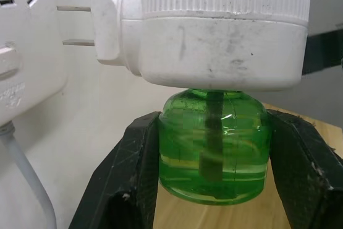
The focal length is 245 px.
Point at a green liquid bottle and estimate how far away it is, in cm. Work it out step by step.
Location: (212, 154)
Edge pixels: (158, 145), (269, 150)
Apparent size = sqrt((269 - 158)^2 + (150 - 145)^2) = 111 px
Real size ≈ 3.8 cm
Depth = focal length * real size / apparent size = 245 * 3.8 / 111 = 8.4 cm
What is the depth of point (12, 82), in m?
0.124
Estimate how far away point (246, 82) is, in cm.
6.5
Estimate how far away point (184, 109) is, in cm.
8.3
